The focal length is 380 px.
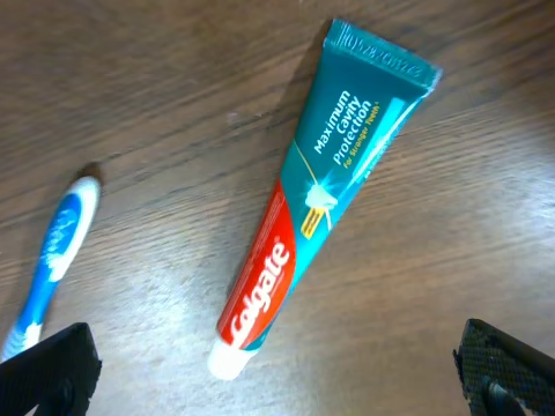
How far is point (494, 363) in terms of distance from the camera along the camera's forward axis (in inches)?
3.12

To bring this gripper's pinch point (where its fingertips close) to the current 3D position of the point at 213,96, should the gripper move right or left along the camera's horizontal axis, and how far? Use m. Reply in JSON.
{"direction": "left", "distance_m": 0.021}

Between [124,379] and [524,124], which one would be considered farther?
[124,379]

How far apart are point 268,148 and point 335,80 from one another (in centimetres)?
3.3

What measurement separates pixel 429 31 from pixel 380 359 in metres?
0.15

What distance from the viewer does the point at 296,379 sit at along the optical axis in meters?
0.19

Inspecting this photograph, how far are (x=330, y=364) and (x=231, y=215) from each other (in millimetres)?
97

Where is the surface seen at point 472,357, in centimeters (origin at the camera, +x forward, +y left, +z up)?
(8.9, -4.7, -3.6)

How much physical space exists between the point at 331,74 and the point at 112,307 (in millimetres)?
140

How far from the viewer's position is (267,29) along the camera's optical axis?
111 mm

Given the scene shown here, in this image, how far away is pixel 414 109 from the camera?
11.1cm

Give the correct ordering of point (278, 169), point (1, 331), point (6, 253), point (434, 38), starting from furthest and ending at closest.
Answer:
point (1, 331), point (6, 253), point (278, 169), point (434, 38)

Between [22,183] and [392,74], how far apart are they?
0.14m

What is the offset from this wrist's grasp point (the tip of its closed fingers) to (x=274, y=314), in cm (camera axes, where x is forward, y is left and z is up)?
(4.9, 0.1, -0.7)

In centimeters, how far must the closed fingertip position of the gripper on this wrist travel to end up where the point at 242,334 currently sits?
5.6

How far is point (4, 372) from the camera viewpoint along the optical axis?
0.07m

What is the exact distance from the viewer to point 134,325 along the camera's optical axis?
0.583ft

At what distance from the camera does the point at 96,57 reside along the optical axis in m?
0.12

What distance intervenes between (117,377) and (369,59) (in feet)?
0.64

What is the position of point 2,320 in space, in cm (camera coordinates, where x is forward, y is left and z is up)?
(18.0, 13.2, -5.4)

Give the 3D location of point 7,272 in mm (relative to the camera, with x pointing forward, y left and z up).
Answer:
(163, 118, -28)

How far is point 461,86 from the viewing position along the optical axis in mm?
117

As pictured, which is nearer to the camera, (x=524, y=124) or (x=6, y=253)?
(x=524, y=124)

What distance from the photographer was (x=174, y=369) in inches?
7.62

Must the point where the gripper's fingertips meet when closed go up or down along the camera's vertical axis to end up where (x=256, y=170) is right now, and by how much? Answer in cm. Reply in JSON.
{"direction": "up", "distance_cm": 4.7}

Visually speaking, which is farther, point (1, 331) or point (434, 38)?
point (1, 331)

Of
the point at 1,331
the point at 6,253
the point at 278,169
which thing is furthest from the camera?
the point at 1,331
